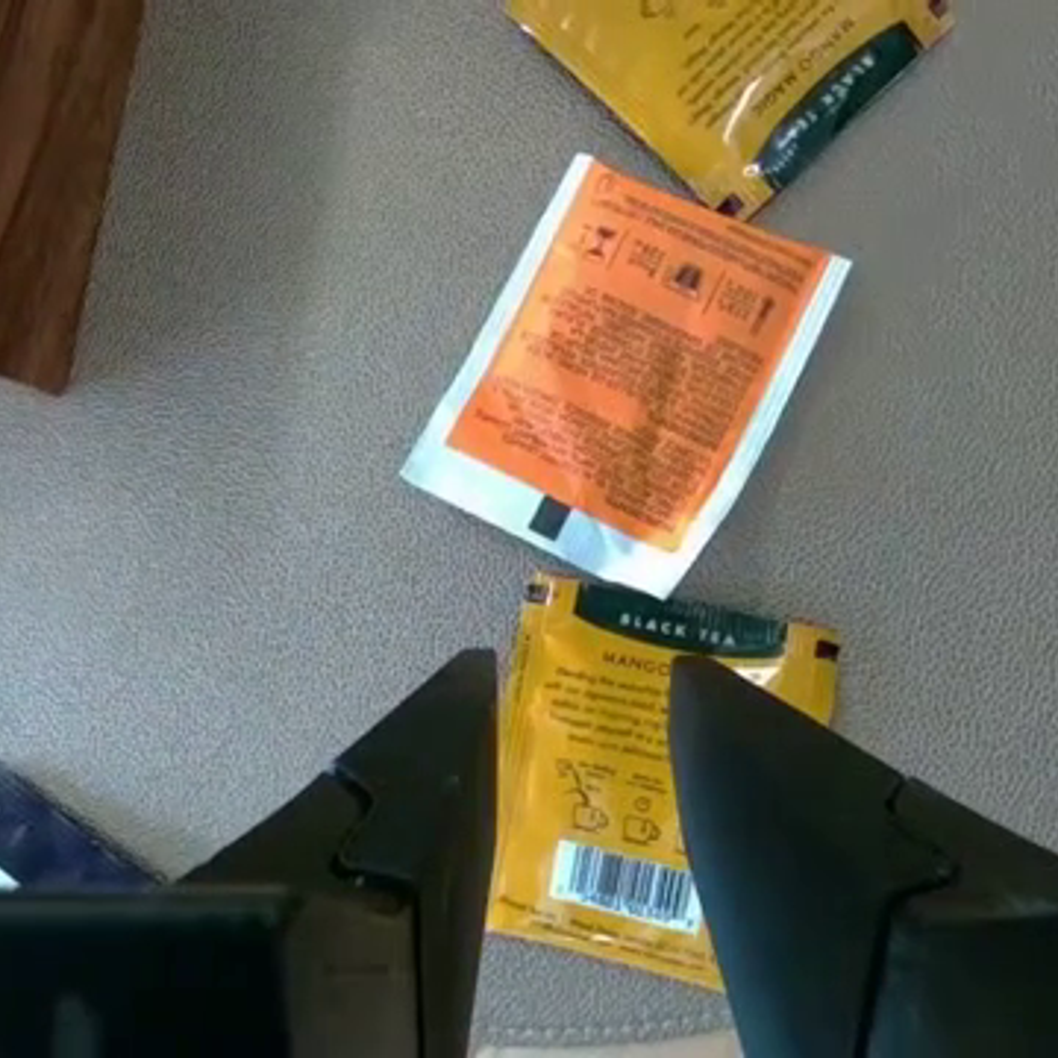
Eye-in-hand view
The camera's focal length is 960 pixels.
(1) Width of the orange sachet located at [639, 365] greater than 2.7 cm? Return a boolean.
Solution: True
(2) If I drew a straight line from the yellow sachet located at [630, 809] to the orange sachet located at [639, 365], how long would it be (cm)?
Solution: The yellow sachet located at [630, 809] and the orange sachet located at [639, 365] are 9.5 cm apart.
